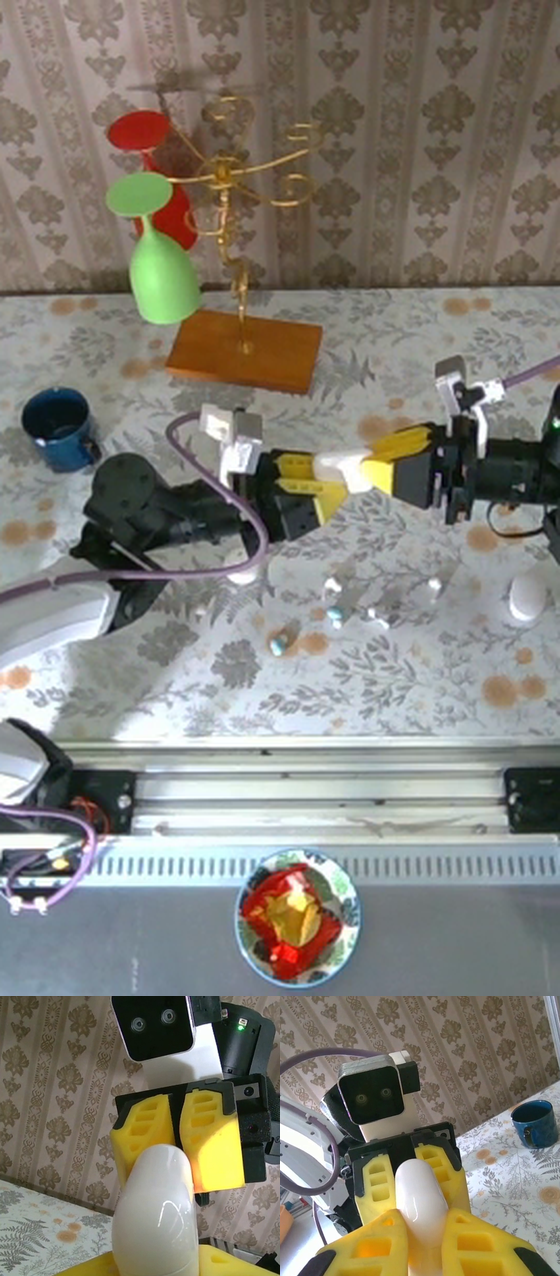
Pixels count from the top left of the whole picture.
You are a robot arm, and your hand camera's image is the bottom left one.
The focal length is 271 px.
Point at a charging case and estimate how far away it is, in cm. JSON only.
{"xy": [154, 1225], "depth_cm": 6.0}
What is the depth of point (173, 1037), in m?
0.154
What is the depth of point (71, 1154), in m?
0.712
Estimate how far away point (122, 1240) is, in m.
0.061
